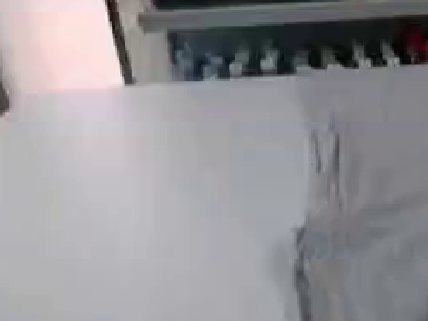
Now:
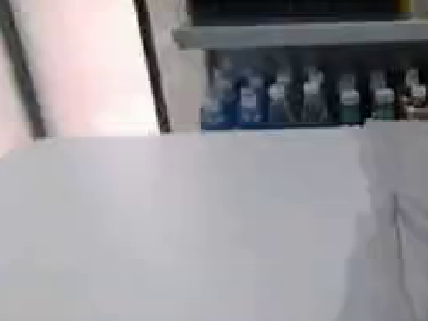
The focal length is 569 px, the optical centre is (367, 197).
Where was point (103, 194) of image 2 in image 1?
[108, 123]
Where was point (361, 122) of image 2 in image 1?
hidden
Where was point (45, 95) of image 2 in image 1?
[10, 83]
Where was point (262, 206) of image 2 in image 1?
[227, 124]
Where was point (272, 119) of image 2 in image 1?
hidden
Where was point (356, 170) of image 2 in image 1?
[296, 101]
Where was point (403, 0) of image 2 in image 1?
out of view
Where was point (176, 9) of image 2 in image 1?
out of view
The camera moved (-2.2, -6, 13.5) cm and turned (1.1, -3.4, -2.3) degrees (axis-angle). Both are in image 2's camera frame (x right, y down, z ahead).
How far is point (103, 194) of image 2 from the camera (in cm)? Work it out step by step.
Same point in image 1: (108, 123)
Lens distortion: small
With the camera's turn undone = (108, 123) rotated by (-1.1, 3.4, 2.3) degrees = (151, 126)
Disparity in y = 126 − 194 = -68 px
Pixels from centre = 126 − 197 = -71 px
Depth = (focal length × move down − pixels from centre × move ahead) ÷ disparity = (569 × (-6) − (-71) × 13.5) ÷ (-68) = (-3414 − (-958.5)) ÷ (-68) = -2455.5 ÷ (-68) = 36.1 cm
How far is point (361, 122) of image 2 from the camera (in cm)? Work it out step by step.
Same point in image 1: hidden, so can't triangulate
Depth ≈ 125.0 cm
